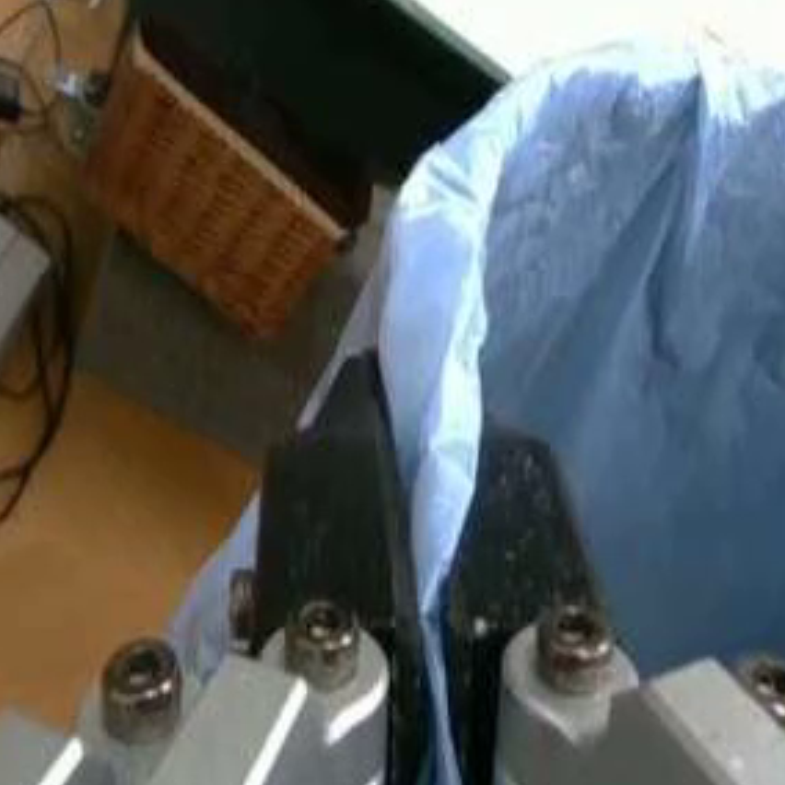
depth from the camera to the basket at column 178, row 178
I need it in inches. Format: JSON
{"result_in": 41.5}

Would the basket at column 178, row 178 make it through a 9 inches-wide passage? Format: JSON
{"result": true}

